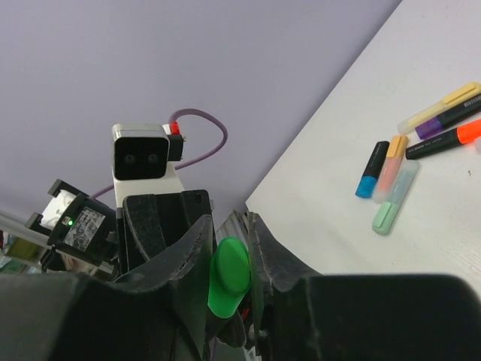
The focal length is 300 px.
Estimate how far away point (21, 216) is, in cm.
71.0
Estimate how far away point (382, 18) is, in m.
0.712
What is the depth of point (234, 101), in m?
0.719
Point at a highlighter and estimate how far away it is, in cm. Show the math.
Position in the image: (385, 218)
Edge pixels: (378, 232), (414, 160)
Size in the image = √((414 - 378)² + (232 - 160)²) = 80 px
Physical size ≈ 11.8 cm
Depth = focal length · physical size / size in the image = 300 · 11.8 / 80 = 44.2 cm
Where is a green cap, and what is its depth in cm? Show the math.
Position in the image: (229, 285)
Edge pixels: (227, 318), (233, 237)
Size in the image = √((233 - 227)² + (318 - 237)²) = 81 px
Physical size ≈ 3.7 cm
Depth = focal length · physical size / size in the image = 300 · 3.7 / 81 = 13.7 cm
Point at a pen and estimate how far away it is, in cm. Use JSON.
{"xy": [463, 134], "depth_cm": 37.4}
